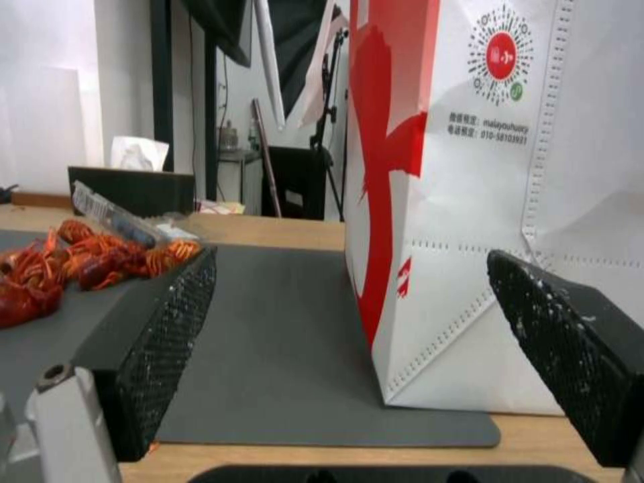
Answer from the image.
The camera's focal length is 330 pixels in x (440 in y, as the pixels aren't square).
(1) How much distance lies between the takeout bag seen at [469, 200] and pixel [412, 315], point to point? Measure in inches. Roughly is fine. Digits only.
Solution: 3
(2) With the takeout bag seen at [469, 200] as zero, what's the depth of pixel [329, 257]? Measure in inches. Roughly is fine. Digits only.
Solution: 14
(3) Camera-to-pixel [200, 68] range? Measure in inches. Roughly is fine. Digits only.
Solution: 49
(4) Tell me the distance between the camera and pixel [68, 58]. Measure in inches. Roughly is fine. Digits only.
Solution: 29
